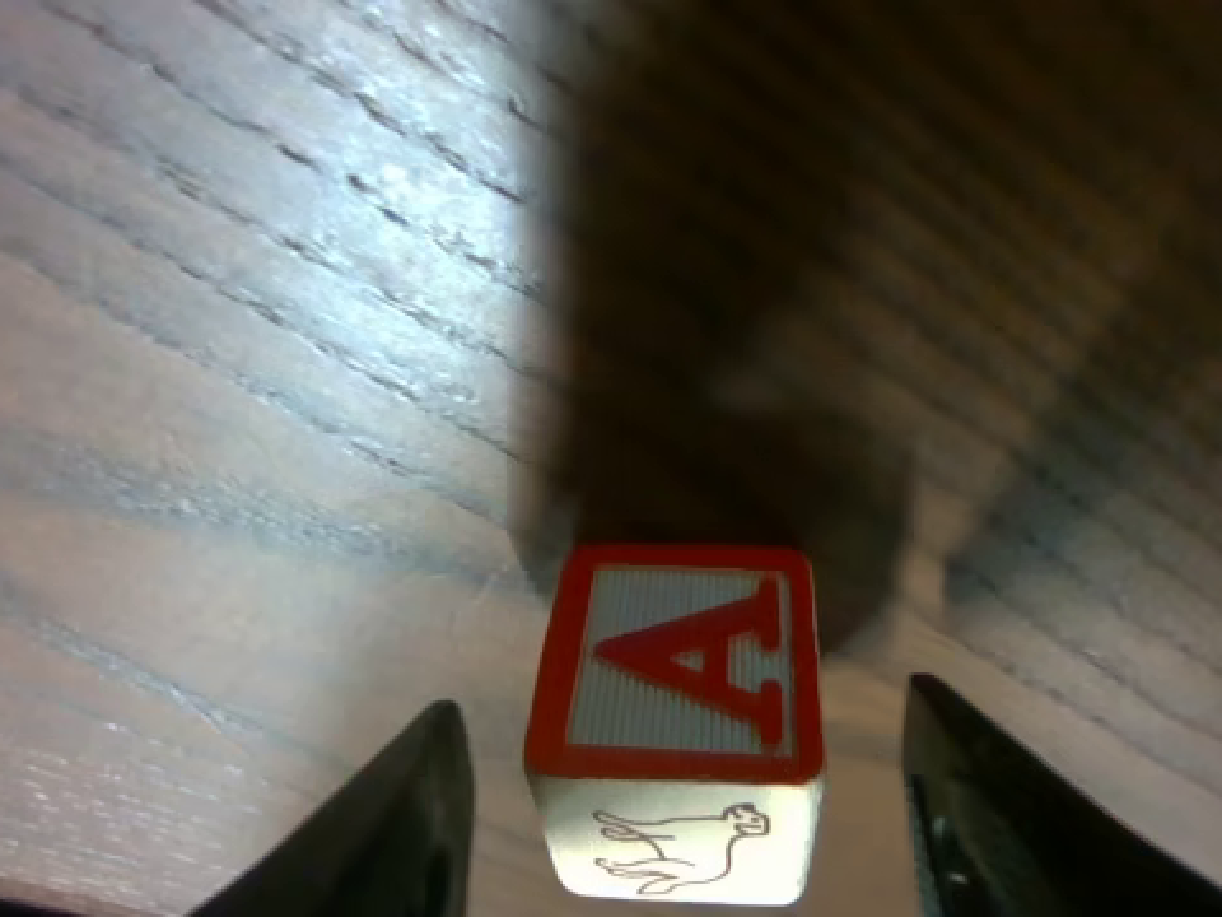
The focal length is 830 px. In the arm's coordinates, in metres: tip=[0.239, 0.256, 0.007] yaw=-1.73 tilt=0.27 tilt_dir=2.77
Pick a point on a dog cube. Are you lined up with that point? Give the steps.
Dog cube: at (673, 755)
Where the gripper would land: (660, 757)
Error right in the picture ≈ 0.002 m
Error up in the picture ≈ 0.014 m
Picture right, in the arm's axes = (cos(yaw), sin(yaw)) = (cos(-1.73), sin(-1.73)) = (-0.159, -0.987)
Picture up, in the arm's axes = (-sin(yaw), cos(yaw)) = (0.987, -0.159)
Move = error right · picture right + error up · picture up = 0.002 · (-0.159, -0.987) + 0.014 · (0.987, -0.159) = (0.013, -0.004) m
New position = tip + move = (0.239, 0.256) + (0.013, -0.004) = (0.252, 0.252) m
Length of the move = √(0.013² + (-0.004)²) = 0.014 m
Lined up (within 0.02 m)? 0.014 < 0.02, so yes
